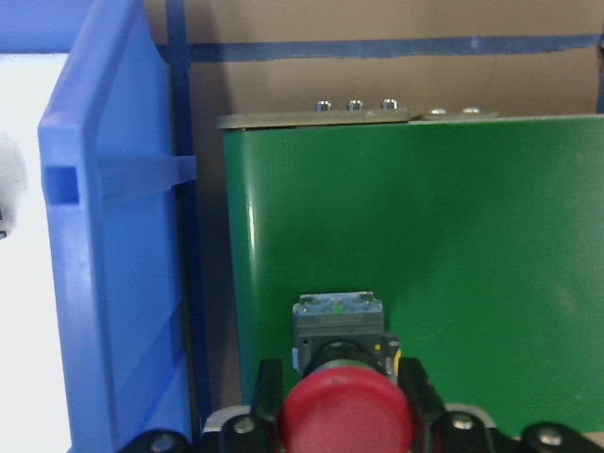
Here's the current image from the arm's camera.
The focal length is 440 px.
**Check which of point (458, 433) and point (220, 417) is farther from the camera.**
Point (220, 417)

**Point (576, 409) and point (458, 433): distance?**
5.5 inches

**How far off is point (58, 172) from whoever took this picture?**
4.6 inches

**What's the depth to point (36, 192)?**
8.8 inches

